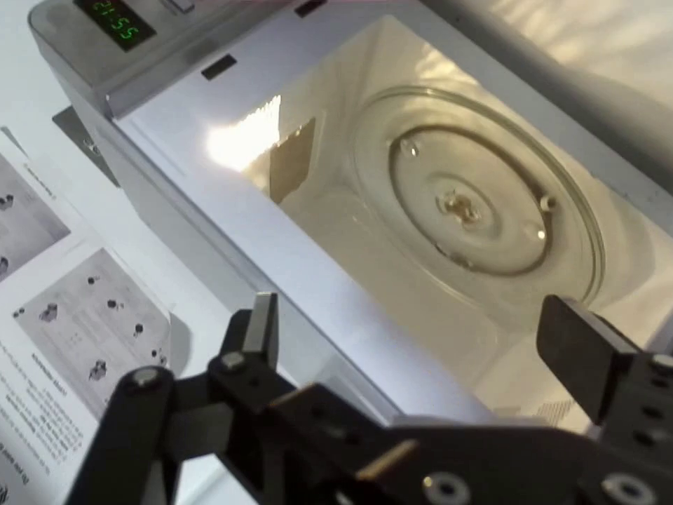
### Could you tell me how far apart pixel column 475, row 114 and pixel column 491, row 360 really are? Answer in a sentence.
Pixel column 475, row 114 and pixel column 491, row 360 sit about 0.284 metres from each other.

### How far into the scene is pixel column 258, row 109, counting from the camera? Answer in a sentence.
Pixel column 258, row 109 sits 0.324 metres from the camera.

### Find the depth of pixel column 165, row 203. Answer in a sentence.
The image puts pixel column 165, row 203 at a depth of 0.336 metres.

### Given pixel column 475, row 114 and pixel column 127, row 360, return the one farther from the camera. Answer in a sentence.
Of the pair pixel column 475, row 114 and pixel column 127, row 360, the one farther out is pixel column 127, row 360.

### depth from camera for pixel column 491, row 360
Answer in a sentence.
The distance from the camera to pixel column 491, row 360 comes out to 0.534 metres.

### How far from the camera would you say pixel column 92, row 27 is? Answer in a sentence.
The camera sees pixel column 92, row 27 at a depth of 0.290 metres.

### please estimate depth for pixel column 376, row 53
Answer in a sentence.
The camera is separated from pixel column 376, row 53 by 0.396 metres.

### Say how far pixel column 165, row 203 is from pixel column 258, row 109. Answer in a sentence.
As the crow flies, pixel column 165, row 203 to pixel column 258, row 109 is 0.093 metres.

